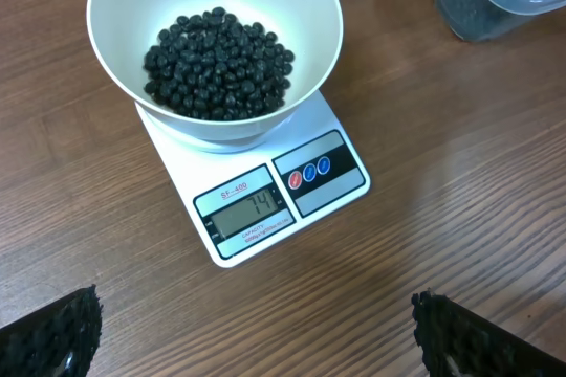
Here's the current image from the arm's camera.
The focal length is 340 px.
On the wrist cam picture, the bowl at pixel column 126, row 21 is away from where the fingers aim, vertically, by 0.074m up.
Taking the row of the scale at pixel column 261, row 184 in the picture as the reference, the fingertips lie below it.
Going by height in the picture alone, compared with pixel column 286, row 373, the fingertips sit higher.
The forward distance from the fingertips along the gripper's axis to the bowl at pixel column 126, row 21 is 0.209m.
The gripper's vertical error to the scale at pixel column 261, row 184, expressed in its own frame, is 0.048m down.
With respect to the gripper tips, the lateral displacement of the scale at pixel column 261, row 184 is 0.004m to the left.
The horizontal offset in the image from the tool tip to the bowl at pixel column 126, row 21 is 0.104m to the left.
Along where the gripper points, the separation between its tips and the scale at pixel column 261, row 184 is 0.182m.
